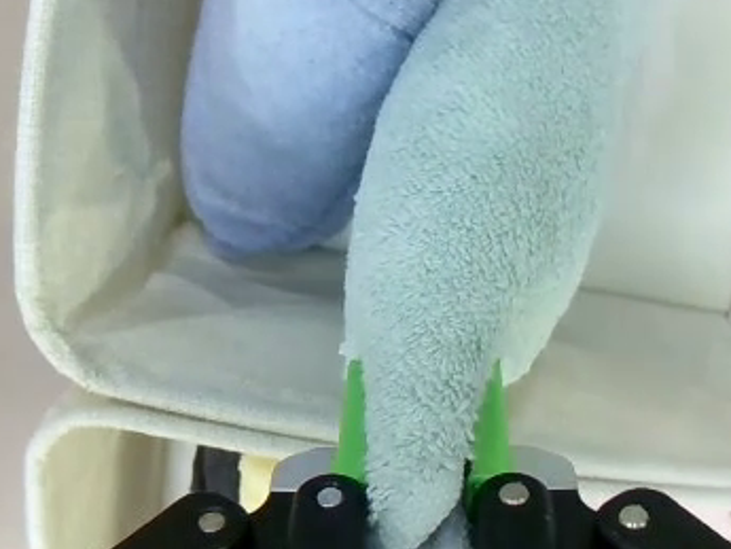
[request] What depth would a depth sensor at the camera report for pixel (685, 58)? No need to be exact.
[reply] 12 in
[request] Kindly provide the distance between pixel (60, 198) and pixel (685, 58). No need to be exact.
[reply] 10 in
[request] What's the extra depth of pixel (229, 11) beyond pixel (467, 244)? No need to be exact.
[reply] 3 in
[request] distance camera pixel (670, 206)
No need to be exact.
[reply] 12 in
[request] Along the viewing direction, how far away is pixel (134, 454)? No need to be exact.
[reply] 13 in
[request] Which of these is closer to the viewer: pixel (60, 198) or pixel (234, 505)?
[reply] pixel (234, 505)
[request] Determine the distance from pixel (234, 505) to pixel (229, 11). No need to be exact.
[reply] 6 in
